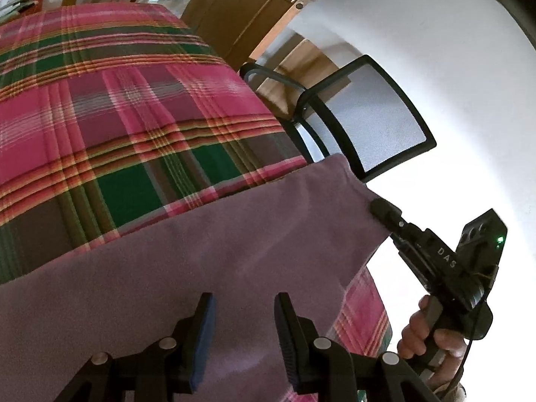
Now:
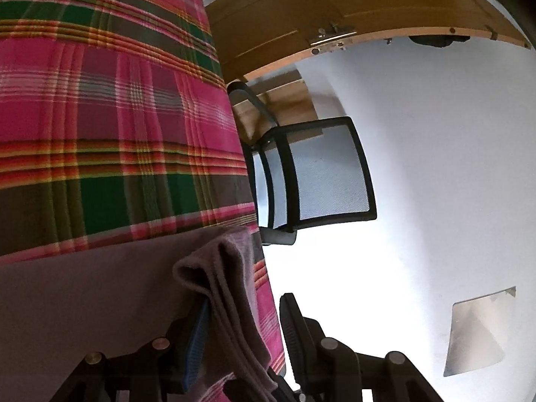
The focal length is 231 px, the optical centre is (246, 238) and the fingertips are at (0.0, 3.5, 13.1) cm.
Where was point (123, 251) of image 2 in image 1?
[157, 230]
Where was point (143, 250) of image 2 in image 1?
[185, 222]
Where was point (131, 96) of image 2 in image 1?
[128, 98]
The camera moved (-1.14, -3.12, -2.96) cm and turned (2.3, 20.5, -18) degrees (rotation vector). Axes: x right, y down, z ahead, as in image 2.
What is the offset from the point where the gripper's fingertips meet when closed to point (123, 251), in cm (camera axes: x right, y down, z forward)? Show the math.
Match in image 1: (157, 230)
Lens distortion: too large to triangulate
Estimated depth ~ 13.4 cm
Right of the camera ~ -7.9 cm
Down from the camera ~ 0.8 cm
Offset = (right, down, depth) - fingertips = (-7.9, 0.8, 13.4) - (0.0, 3.5, 13.1) = (-7.9, -2.7, 0.3) cm
Between the fingers? no
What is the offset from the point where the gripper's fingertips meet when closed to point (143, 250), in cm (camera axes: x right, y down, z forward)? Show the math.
Match in image 1: (185, 222)
Lens distortion: too large to triangulate
Estimated depth ~ 14.6 cm
Right of the camera ~ -7.0 cm
Down from the camera ~ 0.8 cm
Offset = (right, down, depth) - fingertips = (-7.0, 0.8, 14.6) - (0.0, 3.5, 13.1) = (-7.0, -2.7, 1.5) cm
Between the fingers? no
